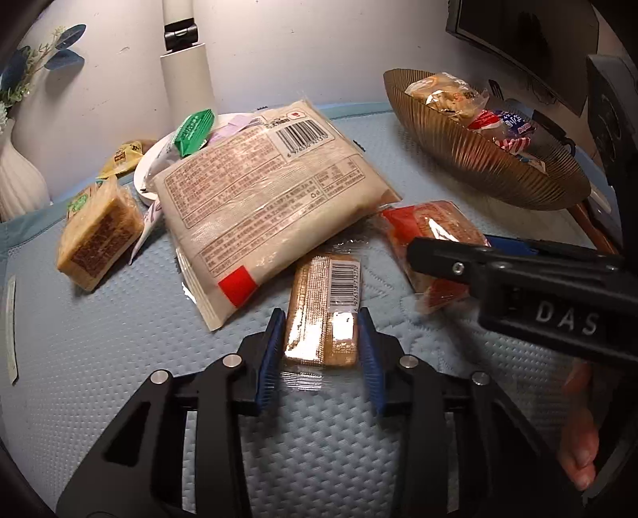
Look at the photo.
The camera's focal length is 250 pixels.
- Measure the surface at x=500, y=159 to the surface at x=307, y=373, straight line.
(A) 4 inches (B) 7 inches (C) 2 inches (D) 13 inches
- (B)
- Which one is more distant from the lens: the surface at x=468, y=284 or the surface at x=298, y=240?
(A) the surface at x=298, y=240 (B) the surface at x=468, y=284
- (A)
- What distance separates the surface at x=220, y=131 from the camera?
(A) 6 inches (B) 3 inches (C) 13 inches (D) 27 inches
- (A)
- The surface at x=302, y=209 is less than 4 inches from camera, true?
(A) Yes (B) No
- (B)
